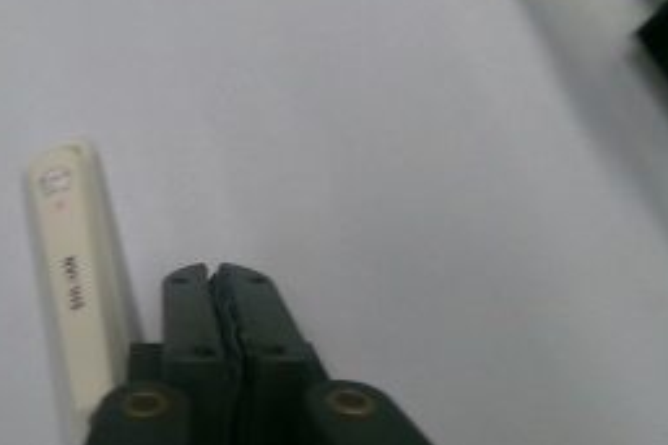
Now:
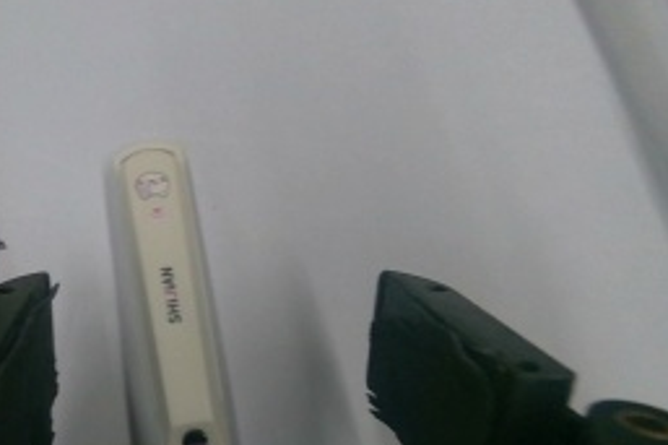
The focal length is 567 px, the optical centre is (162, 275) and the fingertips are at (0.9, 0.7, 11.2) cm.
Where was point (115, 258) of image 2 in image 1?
[33, 254]
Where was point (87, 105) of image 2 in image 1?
[0, 115]
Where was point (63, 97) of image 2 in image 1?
out of view
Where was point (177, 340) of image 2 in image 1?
[78, 326]
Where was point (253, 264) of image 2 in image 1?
[158, 244]
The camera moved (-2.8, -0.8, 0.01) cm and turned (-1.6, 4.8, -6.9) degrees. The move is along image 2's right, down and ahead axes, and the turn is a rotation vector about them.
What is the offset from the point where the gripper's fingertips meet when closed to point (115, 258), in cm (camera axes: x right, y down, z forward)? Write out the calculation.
Same point in image 1: (33, 254)
Lens distortion: small
Without the rotation = (33, 254) rotated by (1.6, -4.8, 6.9) degrees = (-14, 219)
Disparity in x = -14 - 115 = -129 px
Pixels from centre = -14 - 162 = -176 px
Depth = (focal length * move right - pixels from centre * move ahead) / disparity = (567 * (-2.8) - (-176) * 0.01) / (-129) = (-1587.6 - (-1.76)) / (-129) = -1585.84 / (-129) = 12.3 cm
Right of the camera = (x - centre x) * depth / focal length = (115 - 162) * 12.3 / 567 = -1.0 cm
Down from the camera = (y - centre y) * depth / focal length = (258 - 275) * 12.3 / 567 = -0.4 cm
Offset = (right, down, depth) - fingertips = (-1.0, -0.4, 12.3) - (0.9, 0.7, 11.2) = (-1.9, -1.1, 1.1) cm
Between the fingers? maybe
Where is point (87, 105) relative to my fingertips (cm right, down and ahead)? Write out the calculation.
Same point in image 1: (0, 115)
Lens distortion: small
Without the rotation = (0, 115) rotated by (1.6, -4.8, 6.9) degrees = (-32, 71)
Disparity in x = -32 - 87 = -119 px
Pixels from centre = -32 - 162 = -194 px
Depth = (focal length * move right - pixels from centre * move ahead) / disparity = (567 * (-2.8) - (-194) * 0.01) / (-119) = (-1587.6 - (-1.94)) / (-119) = -1585.66 / (-119) = 13.3 cm
Right of the camera = (x - centre x) * depth / focal length = (87 - 162) * 13.3 / 567 = -1.8 cm
Down from the camera = (y - centre y) * depth / focal length = (105 - 275) * 13.3 / 567 = -4.0 cm
Offset = (right, down, depth) - fingertips = (-1.8, -4.0, 13.3) - (0.9, 0.7, 11.2) = (-2.7, -4.7, 2.1) cm
Between the fingers? no
